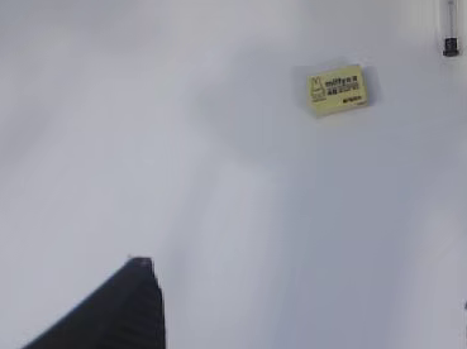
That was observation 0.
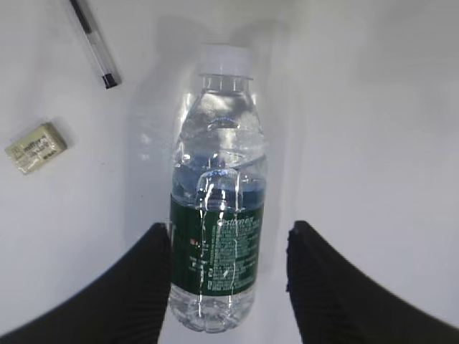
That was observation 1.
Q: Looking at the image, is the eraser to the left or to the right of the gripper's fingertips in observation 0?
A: right
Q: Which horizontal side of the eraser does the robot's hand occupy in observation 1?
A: right
